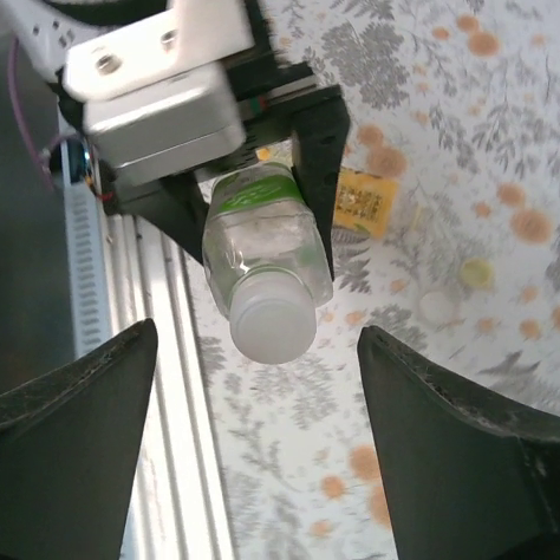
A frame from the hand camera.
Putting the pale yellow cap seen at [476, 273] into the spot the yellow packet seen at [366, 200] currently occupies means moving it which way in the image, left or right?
left
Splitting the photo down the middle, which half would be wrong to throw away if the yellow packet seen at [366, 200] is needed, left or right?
right
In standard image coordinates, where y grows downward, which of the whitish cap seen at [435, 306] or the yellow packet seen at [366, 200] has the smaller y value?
the yellow packet
